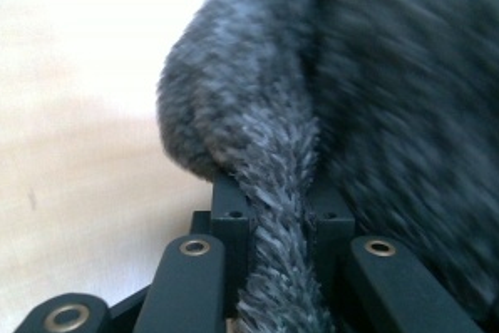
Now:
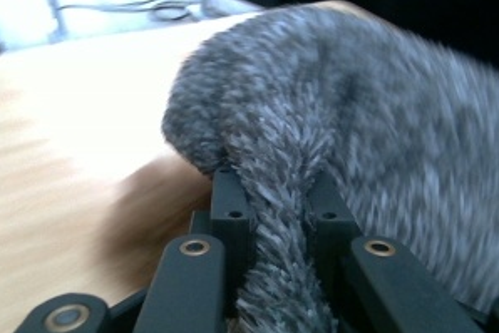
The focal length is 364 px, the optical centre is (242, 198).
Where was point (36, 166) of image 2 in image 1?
[145, 53]
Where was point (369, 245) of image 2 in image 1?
on the gripper
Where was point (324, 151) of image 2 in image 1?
moved
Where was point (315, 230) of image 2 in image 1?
on the gripper
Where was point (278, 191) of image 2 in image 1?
moved
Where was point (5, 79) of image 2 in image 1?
out of view
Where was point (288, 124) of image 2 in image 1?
moved
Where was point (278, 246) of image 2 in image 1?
moved
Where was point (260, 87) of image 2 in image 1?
moved
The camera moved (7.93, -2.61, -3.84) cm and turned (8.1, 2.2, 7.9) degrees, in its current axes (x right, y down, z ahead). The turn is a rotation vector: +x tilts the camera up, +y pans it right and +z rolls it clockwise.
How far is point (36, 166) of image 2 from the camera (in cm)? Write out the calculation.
In image 1: (145, 53)
Lens distortion: small
Corrected for the turn = (145, 53) rotated by (-8.1, -2.2, -7.9) degrees = (119, 123)
Shift in x = 119 − 36 = 83 px
Pixels from centre = 119 − 242 = -123 px
Depth = (focal length × move right − pixels from centre × move ahead) / shift = (364 × 7.93 − (-123) × (-3.84)) / 83 = (2886.52 − 472.32) / 83 = 2414.2 / 83 = 29.1 cm
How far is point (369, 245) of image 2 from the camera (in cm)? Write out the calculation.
In image 1: it moves with the camera, so can't triangulate
Estimated depth ≈ 7.7 cm
